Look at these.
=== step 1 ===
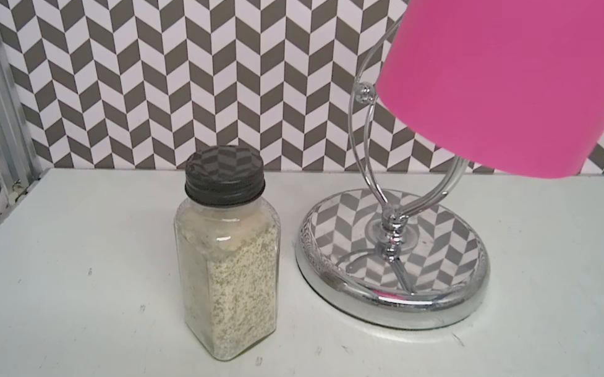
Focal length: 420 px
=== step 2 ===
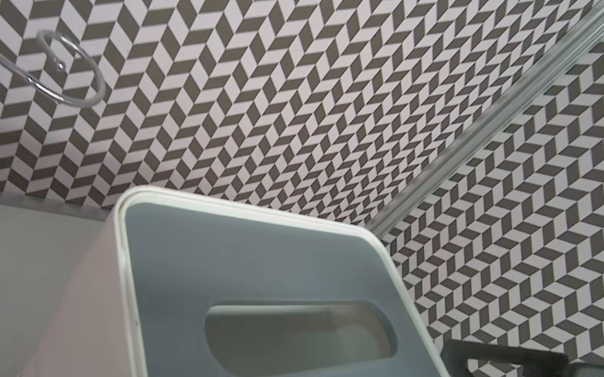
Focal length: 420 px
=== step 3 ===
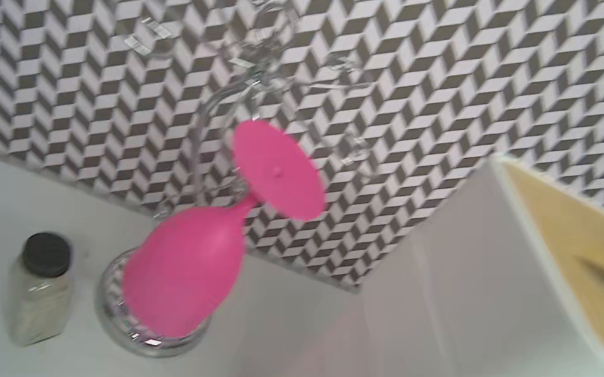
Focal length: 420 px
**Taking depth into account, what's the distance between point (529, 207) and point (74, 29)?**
Close to 50 cm.

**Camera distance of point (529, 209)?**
The camera is 22 cm from point (529, 209).

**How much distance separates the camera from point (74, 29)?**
About 47 cm.

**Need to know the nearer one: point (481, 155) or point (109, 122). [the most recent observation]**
Point (109, 122), I think.

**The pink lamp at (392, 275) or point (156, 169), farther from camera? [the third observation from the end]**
Point (156, 169) is the farther one.

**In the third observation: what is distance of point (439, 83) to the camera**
Approximately 57 cm.

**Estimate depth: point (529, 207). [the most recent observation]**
Its depth is about 23 cm.

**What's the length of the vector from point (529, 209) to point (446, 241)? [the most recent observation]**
My estimate is 5 cm.

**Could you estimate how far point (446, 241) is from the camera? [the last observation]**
Maybe 25 cm.

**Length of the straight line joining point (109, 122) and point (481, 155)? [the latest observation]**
They're about 53 cm apart.

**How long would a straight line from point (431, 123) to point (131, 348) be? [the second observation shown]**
Close to 73 cm.

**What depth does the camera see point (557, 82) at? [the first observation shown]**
It's roughly 15 cm from the lens.

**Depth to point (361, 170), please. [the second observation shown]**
About 80 cm from the camera.

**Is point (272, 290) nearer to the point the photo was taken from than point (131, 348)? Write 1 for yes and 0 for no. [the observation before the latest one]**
0

